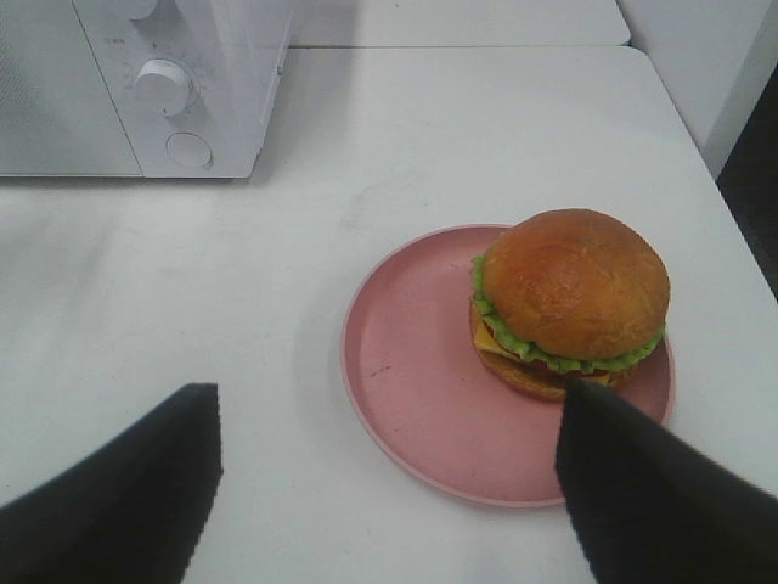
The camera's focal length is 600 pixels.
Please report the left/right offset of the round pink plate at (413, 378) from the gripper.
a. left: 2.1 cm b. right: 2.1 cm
b
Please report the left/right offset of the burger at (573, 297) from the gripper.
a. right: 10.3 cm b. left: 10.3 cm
a
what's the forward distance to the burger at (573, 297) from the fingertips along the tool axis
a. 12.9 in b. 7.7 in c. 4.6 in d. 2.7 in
b
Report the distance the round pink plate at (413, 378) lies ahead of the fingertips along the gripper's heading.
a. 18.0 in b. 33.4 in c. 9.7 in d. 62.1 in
c
